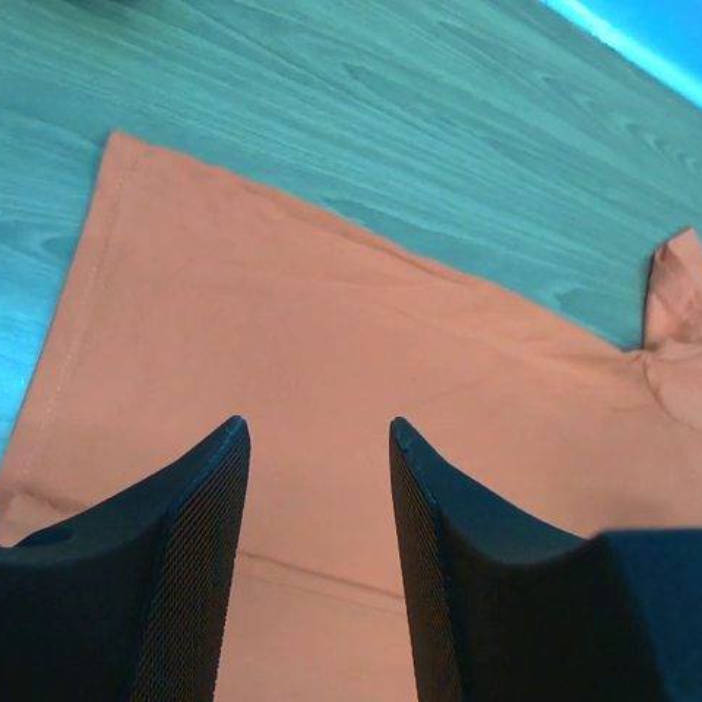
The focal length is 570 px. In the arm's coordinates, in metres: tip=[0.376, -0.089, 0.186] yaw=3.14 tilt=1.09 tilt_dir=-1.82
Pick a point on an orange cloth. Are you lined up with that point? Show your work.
Orange cloth: at (221, 299)
Where the gripper would land if lowered vertically: (193, 440)
Gap right in the image: about 0.013 m
Gap up in the image: about 0.077 m
Image right, in the arm's axes = (cos(yaw), sin(yaw)) = (cos(3.14), sin(3.14)) = (-1.000, 0.002)
Image up, in the arm's axes = (-sin(yaw), cos(yaw)) = (-0.002, -1.000)
Move = gap right * image right + gap up * image up = 0.013 * (-1.000, 0.002) + 0.077 * (-0.002, -1.000) = (-0.013, -0.077) m
New position = tip + move = (0.376, -0.089) + (-0.013, -0.077) = (0.363, -0.166) m
Length of the move = sqrt((-0.013)^2 + (-0.077)^2) = 0.078 m
Lined up (within 0.02 m)? 0.078 >= 0.02, so no
